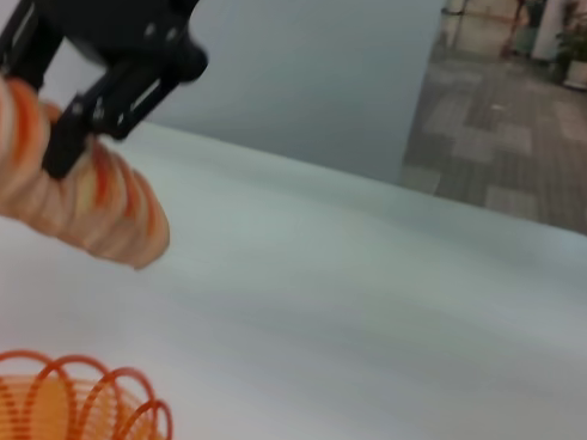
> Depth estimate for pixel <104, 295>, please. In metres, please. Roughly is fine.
0.50
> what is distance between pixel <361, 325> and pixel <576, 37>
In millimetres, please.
5642
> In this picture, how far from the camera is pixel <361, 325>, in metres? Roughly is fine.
0.52
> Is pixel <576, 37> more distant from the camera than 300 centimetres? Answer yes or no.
yes
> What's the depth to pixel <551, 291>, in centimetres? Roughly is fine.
64
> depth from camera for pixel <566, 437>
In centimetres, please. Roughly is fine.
44
